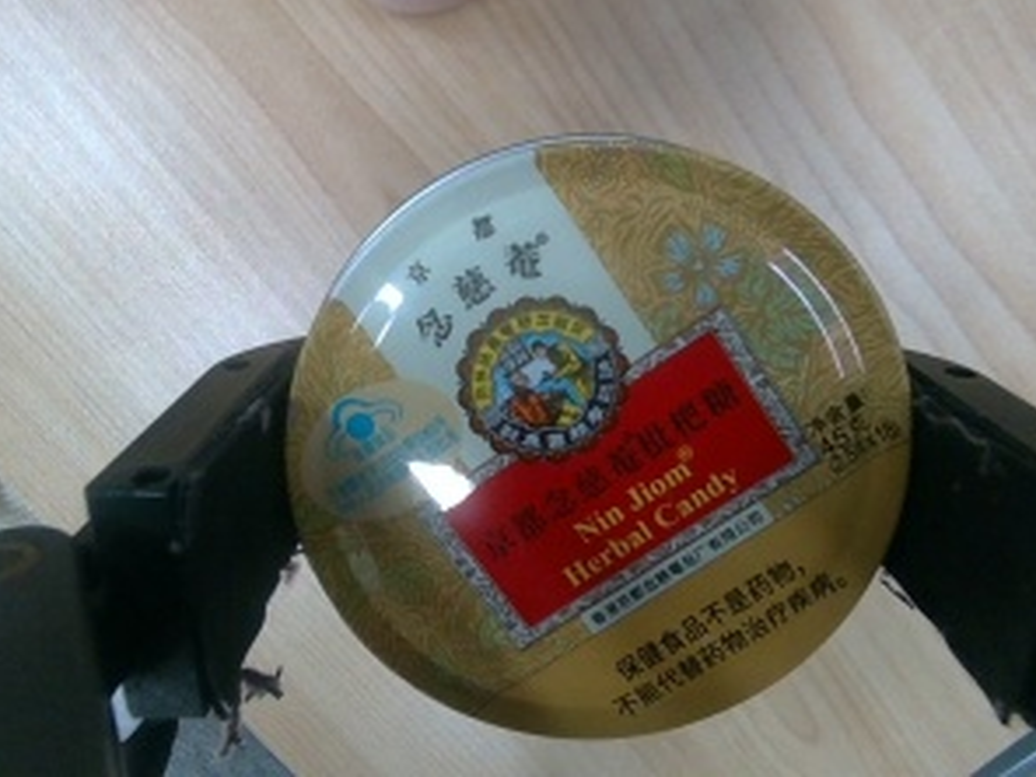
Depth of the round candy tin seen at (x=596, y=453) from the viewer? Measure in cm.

7.9

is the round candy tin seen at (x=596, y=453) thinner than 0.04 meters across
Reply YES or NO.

NO

